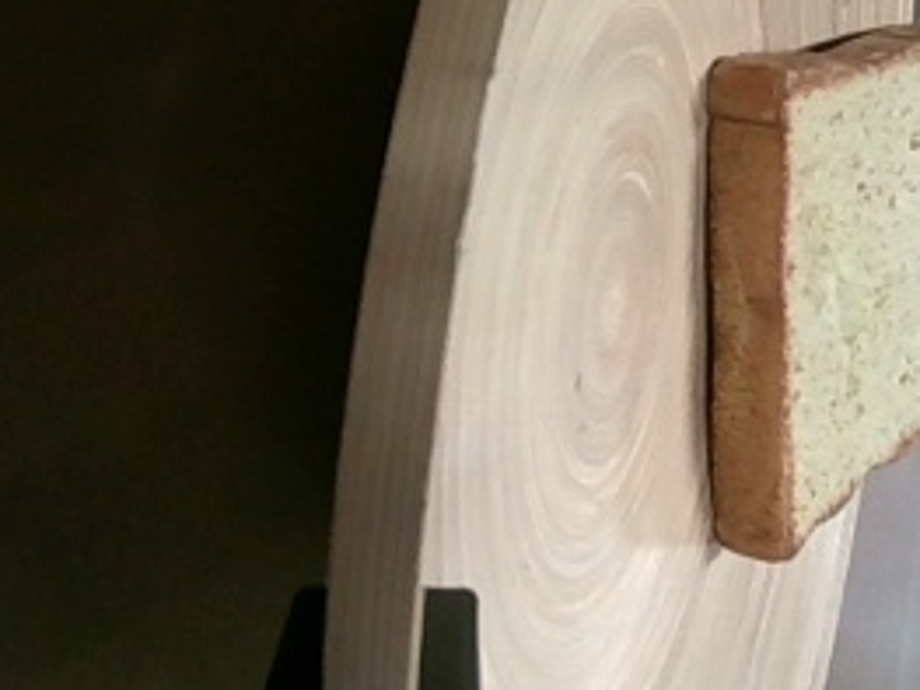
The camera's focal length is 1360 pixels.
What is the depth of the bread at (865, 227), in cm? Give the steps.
Real size ~ 11.1 cm
Edge pixels: (865, 36), (865, 474)
Size in the image = 474 - 36 = 438 px
Depth = focal length * real size / size in the image = 1360 * 11.1 / 438 = 34.5 cm
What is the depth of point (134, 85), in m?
0.163
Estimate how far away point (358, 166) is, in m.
0.206
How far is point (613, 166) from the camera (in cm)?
25.3
